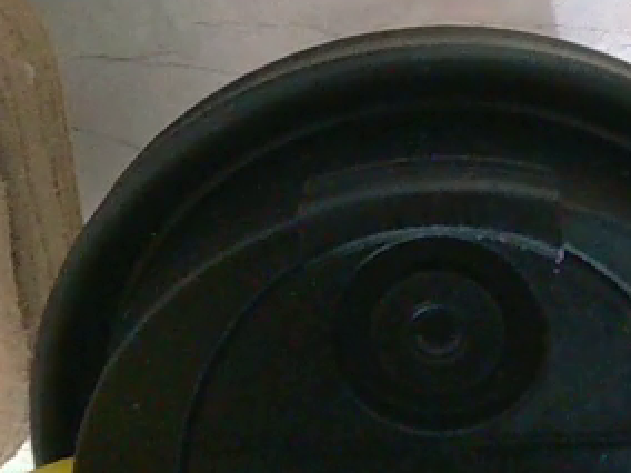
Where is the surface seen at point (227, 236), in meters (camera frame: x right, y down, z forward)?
(-0.007, 0.000, 0.076)

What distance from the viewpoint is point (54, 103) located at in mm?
154

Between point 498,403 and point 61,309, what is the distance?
0.046 m

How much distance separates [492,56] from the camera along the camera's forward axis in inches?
3.11

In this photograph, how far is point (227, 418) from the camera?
3.07 inches

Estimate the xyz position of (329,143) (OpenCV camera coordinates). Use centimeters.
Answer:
(0.1, -0.9, 8.2)

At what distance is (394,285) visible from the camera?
73mm

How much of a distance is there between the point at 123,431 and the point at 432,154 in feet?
0.118

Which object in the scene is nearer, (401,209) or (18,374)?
(401,209)

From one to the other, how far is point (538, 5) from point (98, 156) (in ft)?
0.337

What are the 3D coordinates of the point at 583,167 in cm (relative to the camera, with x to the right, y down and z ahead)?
(2.4, -0.6, 7.5)

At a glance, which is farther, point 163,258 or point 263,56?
point 263,56

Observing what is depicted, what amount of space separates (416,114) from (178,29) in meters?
0.120

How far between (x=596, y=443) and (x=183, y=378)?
3.6 centimetres

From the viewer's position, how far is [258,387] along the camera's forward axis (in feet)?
0.252

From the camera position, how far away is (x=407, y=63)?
0.080 meters

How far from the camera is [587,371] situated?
73 millimetres

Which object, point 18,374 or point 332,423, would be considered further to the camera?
point 18,374

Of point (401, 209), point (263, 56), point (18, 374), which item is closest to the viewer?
point (401, 209)

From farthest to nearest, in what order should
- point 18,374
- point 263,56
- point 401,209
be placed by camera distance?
point 263,56, point 18,374, point 401,209

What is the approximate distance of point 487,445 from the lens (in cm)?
7.5

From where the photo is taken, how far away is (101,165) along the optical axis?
20.4 centimetres
